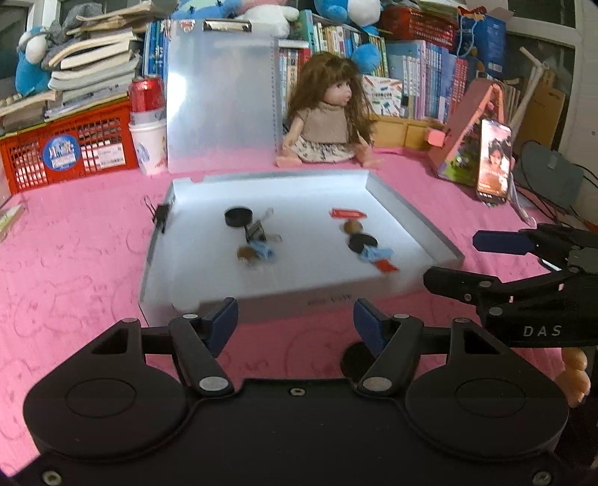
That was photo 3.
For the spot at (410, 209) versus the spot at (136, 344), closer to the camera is the spot at (136, 344).
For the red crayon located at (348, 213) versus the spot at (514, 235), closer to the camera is the spot at (514, 235).
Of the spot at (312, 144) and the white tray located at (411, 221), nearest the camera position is the white tray located at (411, 221).
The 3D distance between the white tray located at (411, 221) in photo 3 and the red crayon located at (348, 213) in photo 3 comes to 8.4 cm.
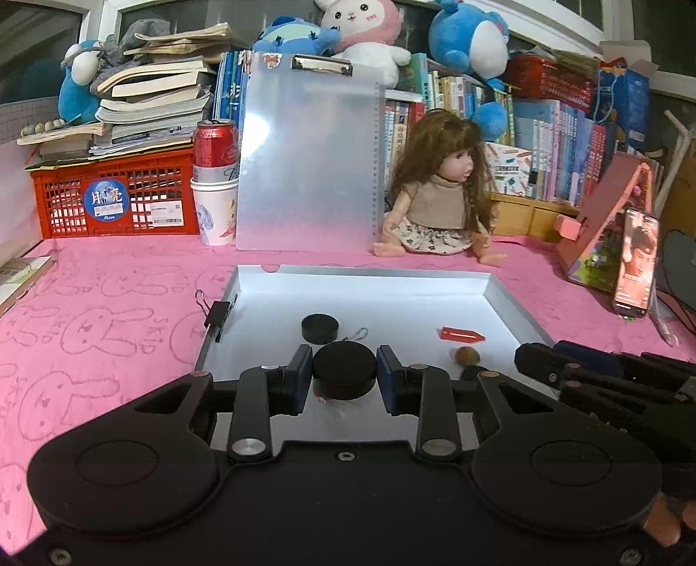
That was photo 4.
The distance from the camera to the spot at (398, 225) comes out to 51.0 cm.
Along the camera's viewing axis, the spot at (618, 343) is 31.6 cm out.
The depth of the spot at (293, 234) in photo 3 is 32.4 cm.
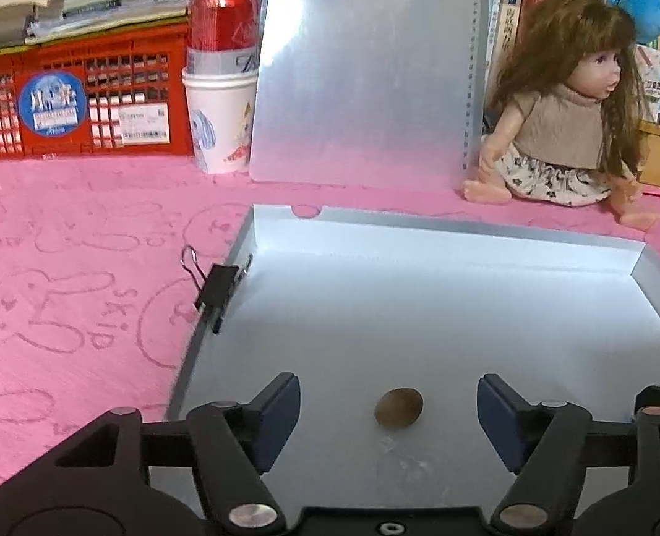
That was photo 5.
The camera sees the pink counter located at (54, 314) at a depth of 25.7 cm.
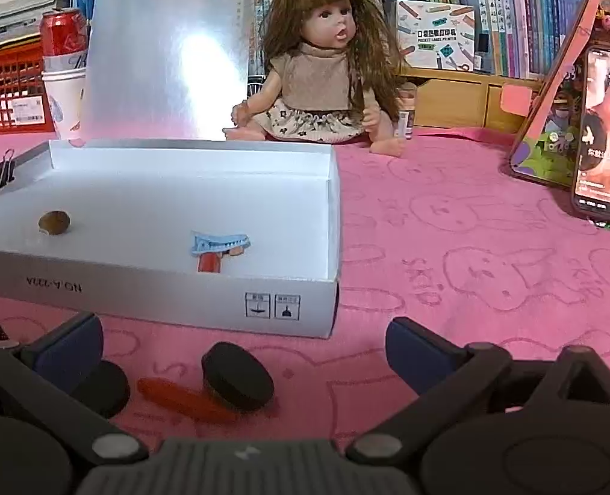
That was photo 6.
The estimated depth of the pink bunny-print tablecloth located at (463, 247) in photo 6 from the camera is 32.5 cm.
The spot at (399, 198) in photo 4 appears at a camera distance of 50.7 cm.
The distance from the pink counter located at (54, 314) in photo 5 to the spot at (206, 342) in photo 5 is 12.1 cm.
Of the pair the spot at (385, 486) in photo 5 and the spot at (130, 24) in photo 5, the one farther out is the spot at (130, 24) in photo 5.
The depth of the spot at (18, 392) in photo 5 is 20.3 cm.
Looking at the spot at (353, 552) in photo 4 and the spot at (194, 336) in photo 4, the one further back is the spot at (194, 336) in photo 4.
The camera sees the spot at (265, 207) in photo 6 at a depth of 36.0 cm.
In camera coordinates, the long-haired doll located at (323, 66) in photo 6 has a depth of 51.9 cm.
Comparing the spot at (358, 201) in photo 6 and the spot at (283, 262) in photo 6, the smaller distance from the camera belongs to the spot at (283, 262) in photo 6.
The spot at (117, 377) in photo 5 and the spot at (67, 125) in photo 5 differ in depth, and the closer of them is the spot at (117, 377) in photo 5.
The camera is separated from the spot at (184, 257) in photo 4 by 42.3 cm.
